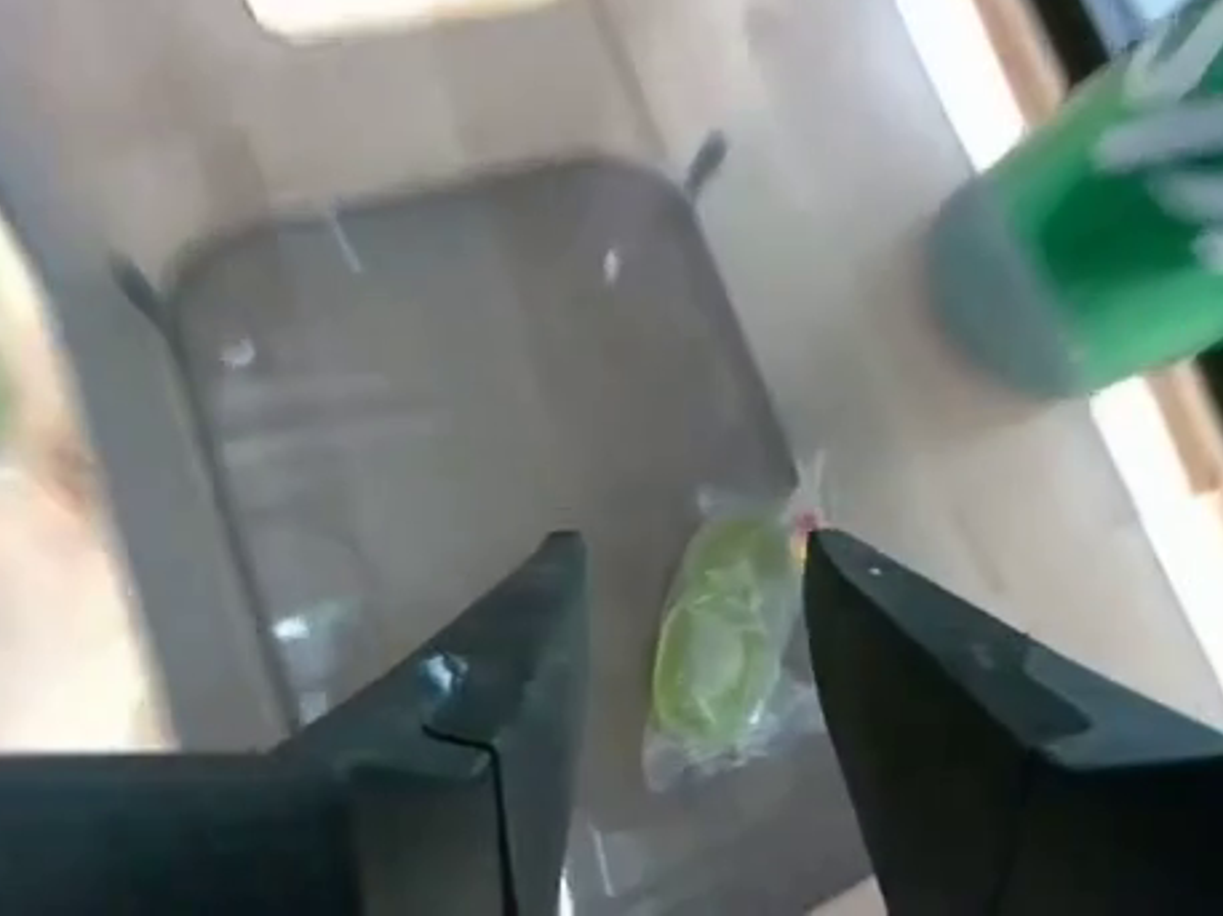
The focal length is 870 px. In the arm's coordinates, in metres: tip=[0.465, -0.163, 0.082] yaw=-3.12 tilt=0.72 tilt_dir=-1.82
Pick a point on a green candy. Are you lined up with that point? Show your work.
Green candy: pixel (719, 642)
Going straight down, the gripper lands at: (600, 636)
Error right in the image: about 0.022 m
Error up in the image: about -0.001 m
Image right, in the arm's axes = (cos(yaw), sin(yaw)) = (cos(-3.12), sin(-3.12)) = (-1.000, -0.022)
Image up, in the arm's axes = (-sin(yaw), cos(yaw)) = (0.022, -1.000)
Move = error right * image right + error up * image up = 0.022 * (-1.000, -0.022) + (-0.001) * (0.022, -1.000) = (-0.022, 0.001) m
New position = tip + move = (0.465, -0.163) + (-0.022, 0.001) = (0.443, -0.162) m
Distance to move = sqrt((-0.022)^2 + 0.001^2) = 0.022 m
Lined up (within 0.02 m)? 0.022 >= 0.02, so no
